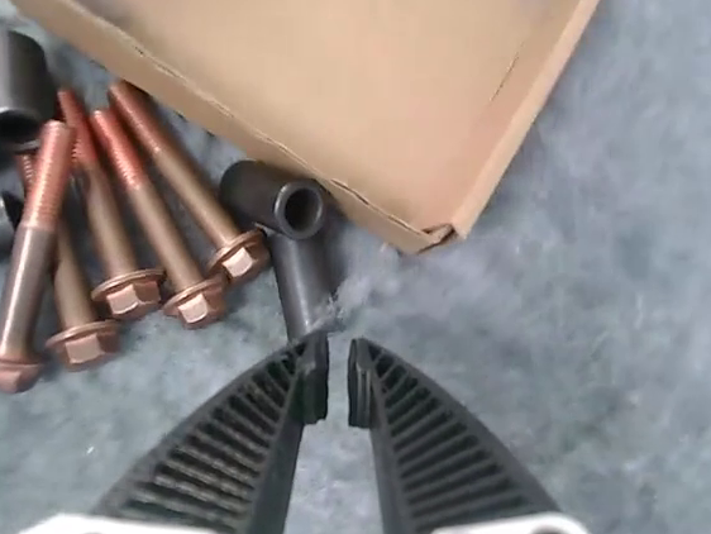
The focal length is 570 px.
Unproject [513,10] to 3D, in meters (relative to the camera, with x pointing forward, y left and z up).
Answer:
(0.216, -0.060, 0.098)

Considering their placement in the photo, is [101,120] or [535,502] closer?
[535,502]

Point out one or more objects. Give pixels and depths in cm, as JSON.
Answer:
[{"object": "cardboard box", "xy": [520, 122], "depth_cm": 16.0}]

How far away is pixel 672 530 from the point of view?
19.0 centimetres

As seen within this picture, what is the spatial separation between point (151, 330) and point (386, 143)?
99 millimetres

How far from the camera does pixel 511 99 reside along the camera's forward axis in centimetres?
17.8

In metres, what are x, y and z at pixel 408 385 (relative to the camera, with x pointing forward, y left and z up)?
(0.113, -0.010, -0.023)

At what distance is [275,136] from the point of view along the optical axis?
0.633 ft

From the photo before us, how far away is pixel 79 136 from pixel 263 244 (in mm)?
64

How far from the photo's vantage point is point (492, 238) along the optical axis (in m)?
0.20

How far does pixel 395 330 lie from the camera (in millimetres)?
191

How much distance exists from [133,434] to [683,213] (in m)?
0.21

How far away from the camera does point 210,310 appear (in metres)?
0.17

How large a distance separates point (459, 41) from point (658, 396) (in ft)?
0.48

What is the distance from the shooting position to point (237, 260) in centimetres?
17.2

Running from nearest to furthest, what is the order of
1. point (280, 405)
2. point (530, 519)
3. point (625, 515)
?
point (530, 519) < point (280, 405) < point (625, 515)

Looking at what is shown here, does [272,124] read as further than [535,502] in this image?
Yes

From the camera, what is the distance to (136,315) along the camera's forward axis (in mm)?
171
